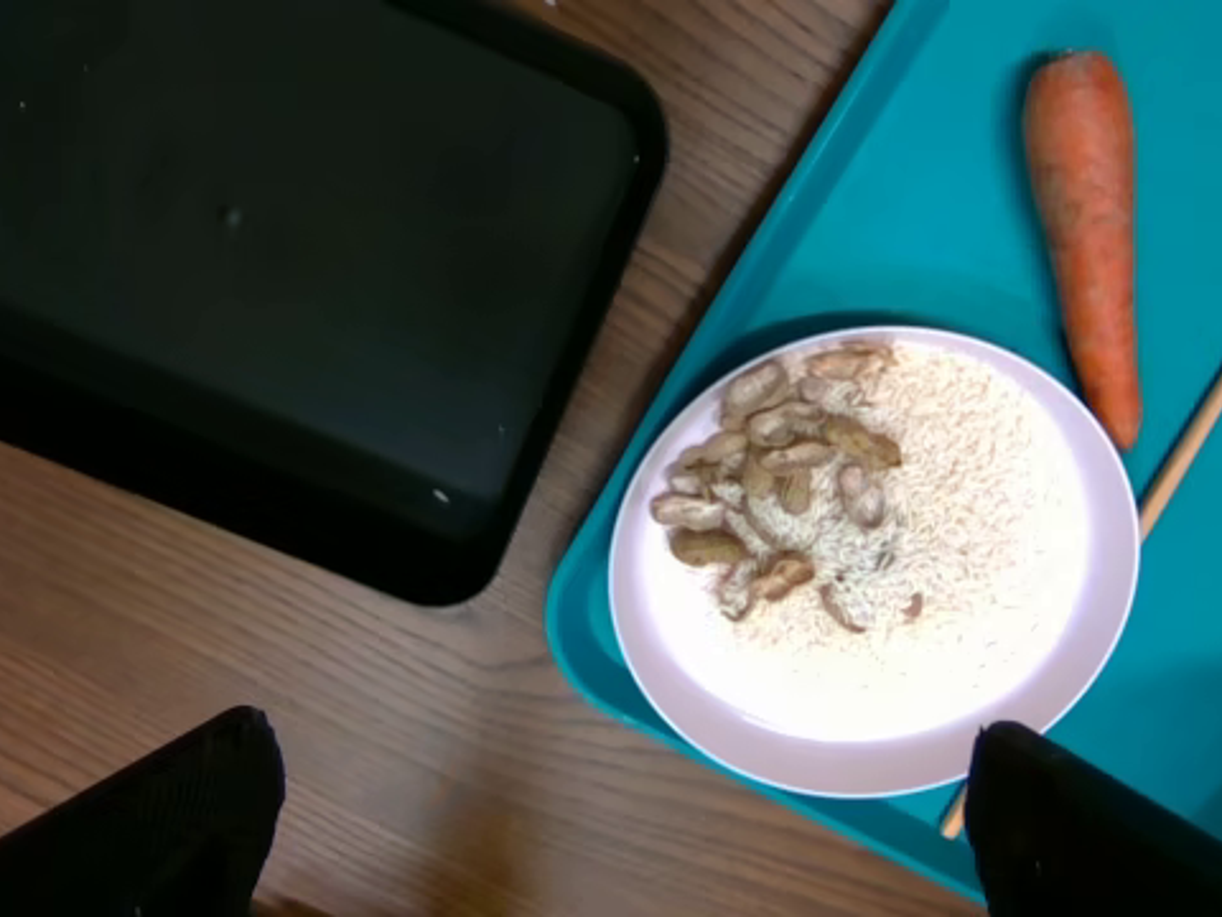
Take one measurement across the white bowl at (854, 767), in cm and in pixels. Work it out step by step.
Actual span ≈ 18.4 cm
Opposite edges: (645, 691), (1101, 428)
Span in pixels = √((1101 - 645)² + (691 - 428)²) = 526 px
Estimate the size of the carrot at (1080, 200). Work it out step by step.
Actual span ≈ 11.1 cm
Opposite edges: (1074, 54), (1089, 406)
Span in pixels = √((1089 - 1074)² + (406 - 54)²) = 352 px
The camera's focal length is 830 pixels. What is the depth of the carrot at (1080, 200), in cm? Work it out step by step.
Depth = focal length × actual span / span in pixels = 830 × 11.1 / 352 = 26.2 cm
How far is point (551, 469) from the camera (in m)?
0.31
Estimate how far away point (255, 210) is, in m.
0.28
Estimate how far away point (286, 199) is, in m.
0.28
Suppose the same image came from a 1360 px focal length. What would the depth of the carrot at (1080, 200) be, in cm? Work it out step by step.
Depth = focal length × actual span / span in pixels = 1360 × 11.1 / 352 = 42.9 cm
